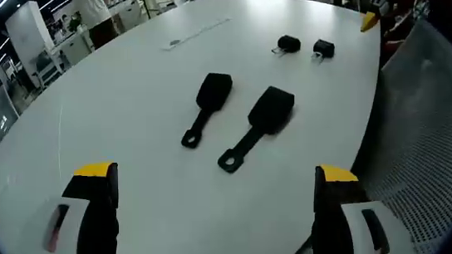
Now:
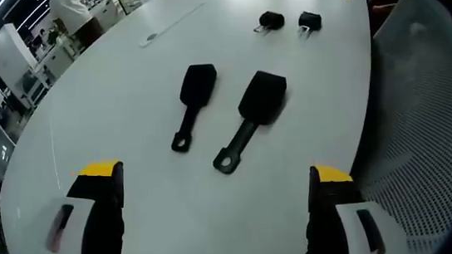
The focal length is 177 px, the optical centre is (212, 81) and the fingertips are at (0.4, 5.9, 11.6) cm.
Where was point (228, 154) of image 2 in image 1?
[232, 155]
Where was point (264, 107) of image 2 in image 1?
[272, 118]
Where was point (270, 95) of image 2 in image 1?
[278, 108]
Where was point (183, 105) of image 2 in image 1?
[197, 106]
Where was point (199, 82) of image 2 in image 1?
[215, 89]
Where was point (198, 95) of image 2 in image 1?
[212, 100]
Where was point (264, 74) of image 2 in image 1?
[275, 89]
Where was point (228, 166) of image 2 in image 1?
[232, 165]
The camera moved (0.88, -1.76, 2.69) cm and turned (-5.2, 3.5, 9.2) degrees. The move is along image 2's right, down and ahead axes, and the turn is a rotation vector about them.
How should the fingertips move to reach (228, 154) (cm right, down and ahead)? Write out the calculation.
In image 1: (232, 155)
Lens distortion: small
With the camera's turn undone = (232, 155) rotated by (5.2, -3.5, -9.2) degrees = (231, 133)
Shift in y = 133 - 154 = -21 px
Pixels from centre = 133 - 81 = 52 px
Depth = (focal length · move down - pixels from centre · move ahead) / shift = (177 · (-1.76) - 52 · 2.69) / (-21) = (-311.52 - 139.88) / (-21) = -451.4 / (-21) = 21.5 cm
Right of the camera ≈ 2.0 cm
Down from the camera ≈ 9.5 cm
Offset = (right, down, depth) - fingertips = (2.0, 9.5, 21.5) - (0.4, 5.9, 11.6) = (1.6, 3.6, 9.9) cm
Between the fingers? no
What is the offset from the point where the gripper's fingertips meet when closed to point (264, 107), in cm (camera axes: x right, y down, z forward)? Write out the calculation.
In image 1: (272, 118)
Lens distortion: small
With the camera's turn undone = (272, 118) rotated by (5.2, -3.5, -9.2) degrees = (263, 92)
Shift in y = 92 - 107 = -15 px
Pixels from centre = 92 - 81 = 11 px
Depth = (focal length · move down - pixels from centre · move ahead) / shift = (177 · (-1.76) - 11 · 2.69) / (-15) = (-311.52 - 29.59) / (-15) = -341.11 / (-15) = 22.7 cm
Right of the camera ≈ 7.0 cm
Down from the camera ≈ 3.4 cm
Offset = (right, down, depth) - fingertips = (7.0, 3.4, 22.7) - (0.4, 5.9, 11.6) = (6.6, -2.5, 11.1) cm
Between the fingers? no
